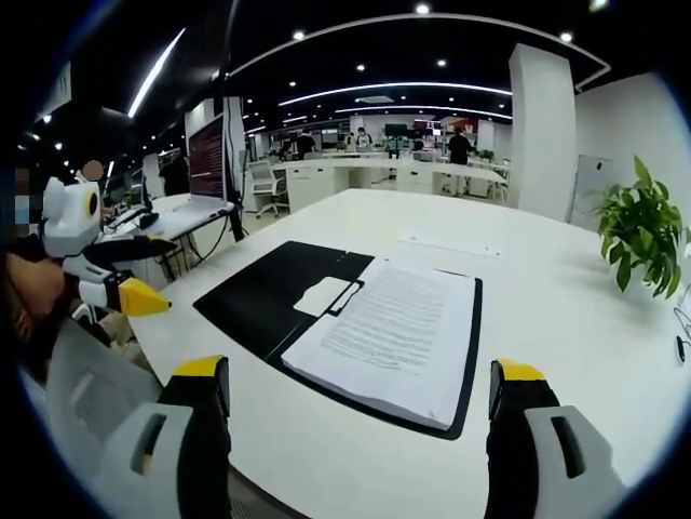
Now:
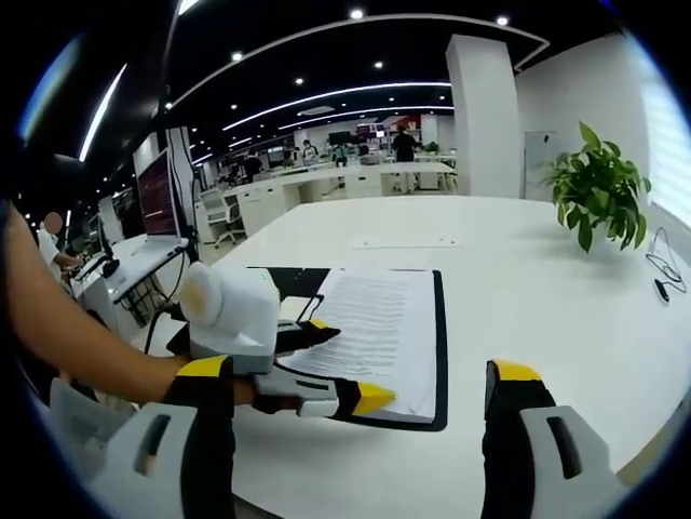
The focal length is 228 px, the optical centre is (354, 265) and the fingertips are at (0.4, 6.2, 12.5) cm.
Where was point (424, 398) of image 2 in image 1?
[446, 404]
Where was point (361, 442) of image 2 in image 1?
[375, 436]
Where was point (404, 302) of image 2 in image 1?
[443, 304]
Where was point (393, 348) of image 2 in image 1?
[426, 348]
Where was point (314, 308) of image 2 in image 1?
[353, 293]
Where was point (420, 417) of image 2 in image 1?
[437, 423]
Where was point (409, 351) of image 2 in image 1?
[441, 355]
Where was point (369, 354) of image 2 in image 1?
[402, 349]
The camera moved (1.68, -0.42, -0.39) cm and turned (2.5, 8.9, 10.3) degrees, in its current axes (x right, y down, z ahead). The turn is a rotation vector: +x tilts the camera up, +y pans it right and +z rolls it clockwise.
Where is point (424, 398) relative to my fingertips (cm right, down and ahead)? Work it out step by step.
In image 1: (446, 404)
Lens distortion: too large to triangulate
Depth by eye ≈ 20.6 cm
Right of the camera ≈ 7.5 cm
Down from the camera ≈ 14.2 cm
Offset = (right, down, depth) - fingertips = (7.5, 14.2, 20.6) - (0.4, 6.2, 12.5) = (7.1, 8.0, 8.1) cm
Between the fingers? no
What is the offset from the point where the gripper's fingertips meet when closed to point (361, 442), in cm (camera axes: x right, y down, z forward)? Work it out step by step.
In image 1: (375, 436)
Lens distortion: too large to triangulate
Depth by eye ≈ 18.0 cm
Right of the camera ≈ 0.7 cm
Down from the camera ≈ 17.9 cm
Offset = (right, down, depth) - fingertips = (0.7, 17.9, 18.0) - (0.4, 6.2, 12.5) = (0.3, 11.7, 5.5) cm
Between the fingers? no
